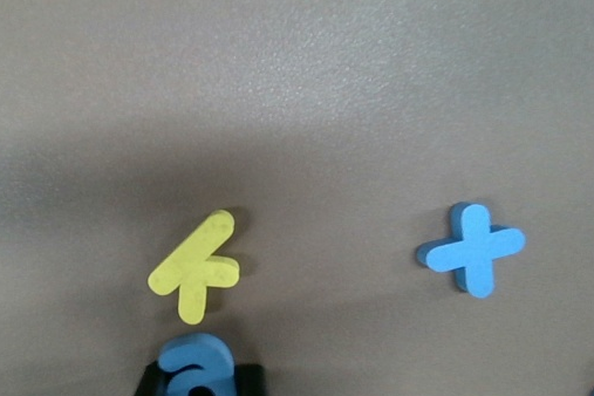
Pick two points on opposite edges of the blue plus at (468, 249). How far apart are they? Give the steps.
Actual size ≈ 2.0 cm
Edge pixels: (454, 272), (490, 218)
Size in the image = √((490 − 454)² + (272 − 218)²) = 65 px
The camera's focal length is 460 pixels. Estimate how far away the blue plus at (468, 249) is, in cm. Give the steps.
Depth = focal length × actual size / size in the image = 460 × 2.0 / 65 = 14.2 cm
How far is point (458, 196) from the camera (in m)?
0.141
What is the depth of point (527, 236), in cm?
14.3
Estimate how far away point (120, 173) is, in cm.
14.1
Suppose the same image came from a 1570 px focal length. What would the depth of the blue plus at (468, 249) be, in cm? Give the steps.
Depth = focal length × actual size / size in the image = 1570 × 2.0 / 65 = 48.3 cm
